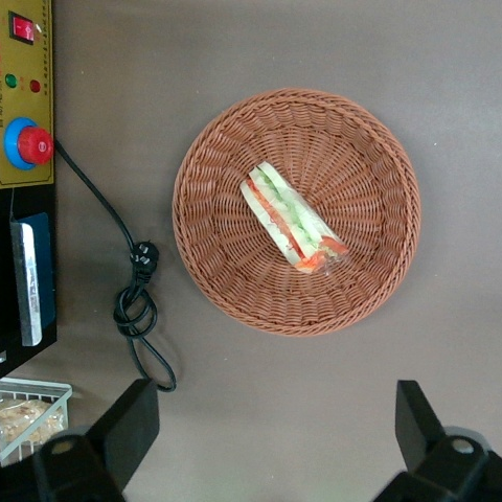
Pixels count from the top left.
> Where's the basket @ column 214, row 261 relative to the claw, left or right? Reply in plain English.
From what I can see, left.
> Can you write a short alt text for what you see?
A wrapped sandwich lies in a round brown wicker basket on a grey surface, near a machine with a coiled black power cord.
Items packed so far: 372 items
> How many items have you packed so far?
372 items
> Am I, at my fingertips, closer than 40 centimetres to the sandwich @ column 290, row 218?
Yes.
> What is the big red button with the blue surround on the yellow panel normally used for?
Stopping the machine in an emergency
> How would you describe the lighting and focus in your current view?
The lighting is soft and even, and the scene is mostly clear with a slightly soft focus.
